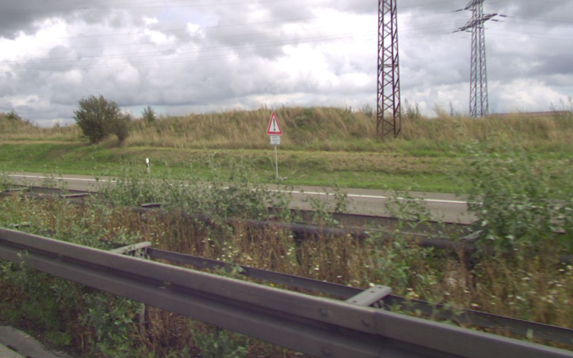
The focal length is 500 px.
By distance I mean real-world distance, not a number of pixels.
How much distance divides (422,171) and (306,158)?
5.73 metres

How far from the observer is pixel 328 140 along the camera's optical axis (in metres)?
29.5

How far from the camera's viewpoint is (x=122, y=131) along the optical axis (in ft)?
108

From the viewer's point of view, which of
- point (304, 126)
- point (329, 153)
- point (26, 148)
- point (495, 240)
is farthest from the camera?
point (26, 148)

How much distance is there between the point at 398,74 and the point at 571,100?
27.1ft

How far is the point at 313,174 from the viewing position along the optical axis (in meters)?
21.9

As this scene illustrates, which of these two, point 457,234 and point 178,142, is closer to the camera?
point 457,234

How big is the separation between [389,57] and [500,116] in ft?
21.6

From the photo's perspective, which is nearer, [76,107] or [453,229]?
[453,229]

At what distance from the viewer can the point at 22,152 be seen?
39.5m

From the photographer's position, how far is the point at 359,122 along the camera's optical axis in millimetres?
30817

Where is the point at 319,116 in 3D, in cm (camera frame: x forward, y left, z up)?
(3175, -208, 387)

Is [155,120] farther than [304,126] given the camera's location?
Yes

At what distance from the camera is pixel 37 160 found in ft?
120

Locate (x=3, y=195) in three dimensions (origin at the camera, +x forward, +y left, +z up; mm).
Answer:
(8507, 5015, -298)

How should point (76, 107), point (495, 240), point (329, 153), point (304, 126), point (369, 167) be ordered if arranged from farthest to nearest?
point (76, 107) > point (304, 126) > point (329, 153) > point (369, 167) > point (495, 240)

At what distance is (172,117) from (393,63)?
2154 cm

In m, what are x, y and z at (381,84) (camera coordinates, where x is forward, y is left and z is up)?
(25.96, -4.84, 4.72)

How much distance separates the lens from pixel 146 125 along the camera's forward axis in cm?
4246

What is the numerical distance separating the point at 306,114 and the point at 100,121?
48.0 feet

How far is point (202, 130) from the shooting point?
119ft

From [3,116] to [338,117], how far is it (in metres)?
64.0

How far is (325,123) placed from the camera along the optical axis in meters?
31.3
